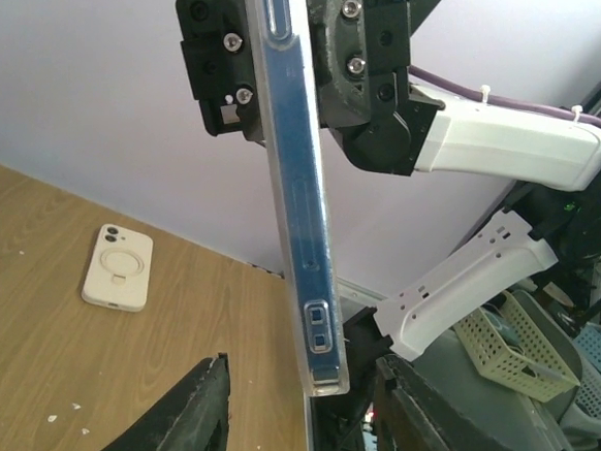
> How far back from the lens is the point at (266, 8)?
7.4 centimeters
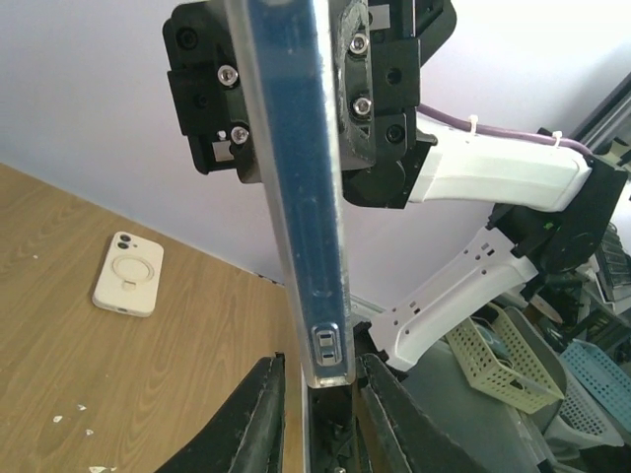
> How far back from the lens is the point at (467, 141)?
30.1 centimeters
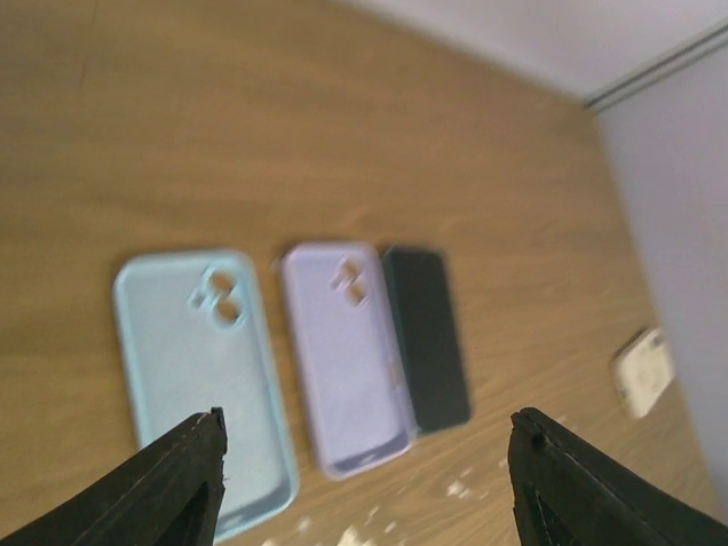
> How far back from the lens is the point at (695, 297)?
69.9 centimeters
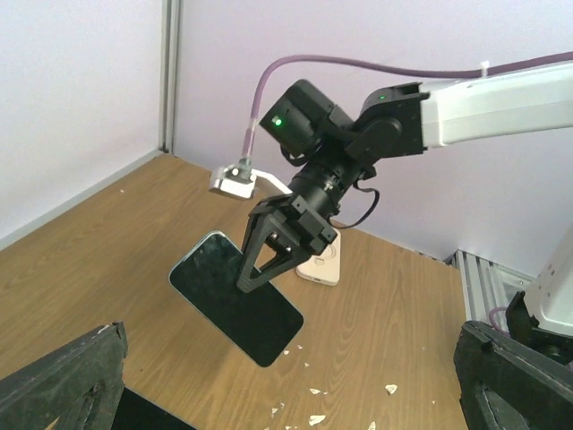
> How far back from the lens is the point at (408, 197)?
74.6 centimeters
